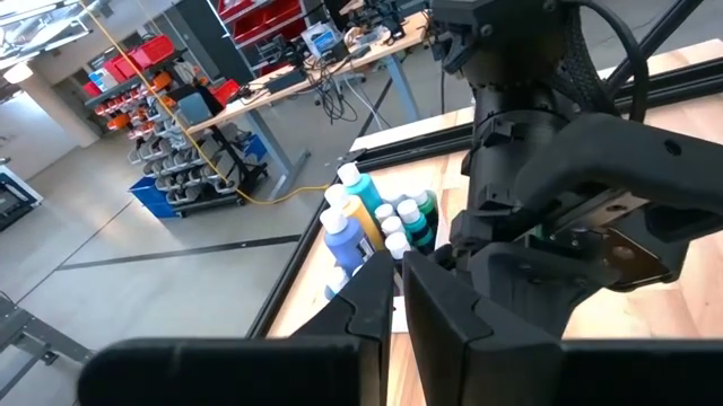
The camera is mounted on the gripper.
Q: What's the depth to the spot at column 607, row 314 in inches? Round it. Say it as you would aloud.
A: Fifteen inches
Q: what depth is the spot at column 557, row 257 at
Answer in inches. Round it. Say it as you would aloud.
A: Six inches
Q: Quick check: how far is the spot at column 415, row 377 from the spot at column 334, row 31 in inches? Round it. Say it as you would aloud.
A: Ninety-six inches
